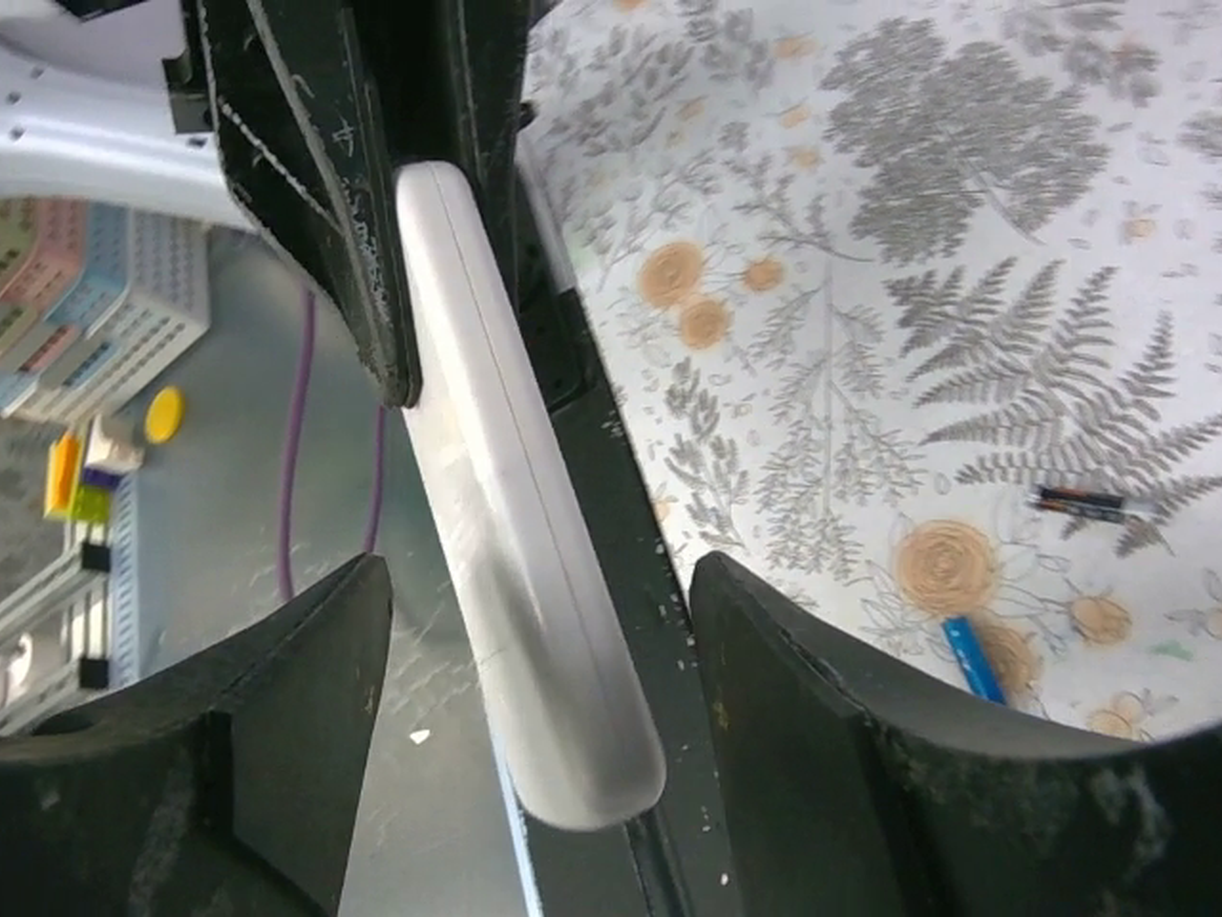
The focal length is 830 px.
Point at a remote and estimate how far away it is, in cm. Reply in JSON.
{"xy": [510, 554], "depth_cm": 14.4}
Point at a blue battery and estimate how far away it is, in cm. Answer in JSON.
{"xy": [972, 658], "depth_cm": 32.1}
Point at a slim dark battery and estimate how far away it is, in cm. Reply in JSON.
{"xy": [1077, 497], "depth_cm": 31.4}
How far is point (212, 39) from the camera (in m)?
0.176
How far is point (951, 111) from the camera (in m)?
0.394
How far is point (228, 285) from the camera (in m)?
0.745
